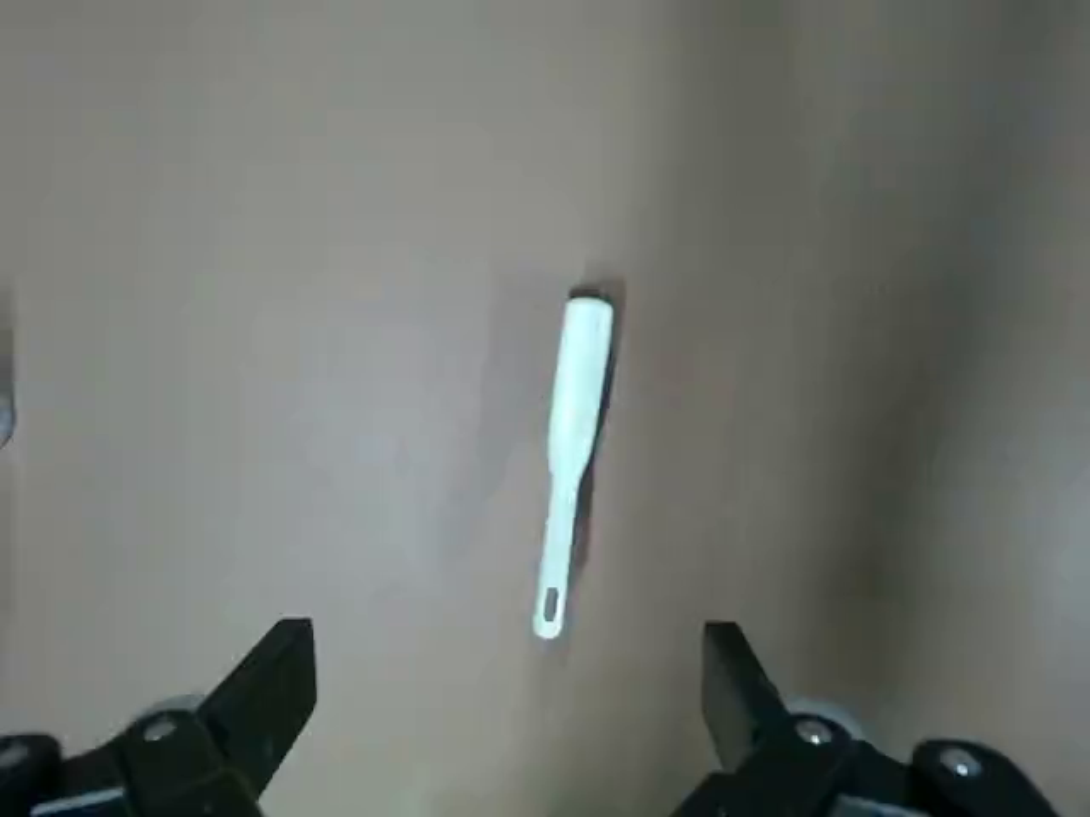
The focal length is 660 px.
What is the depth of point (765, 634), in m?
0.63
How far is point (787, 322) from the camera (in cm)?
57.7
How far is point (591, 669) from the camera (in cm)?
63.3
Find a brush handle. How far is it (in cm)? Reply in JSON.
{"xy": [554, 571], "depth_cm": 53.3}
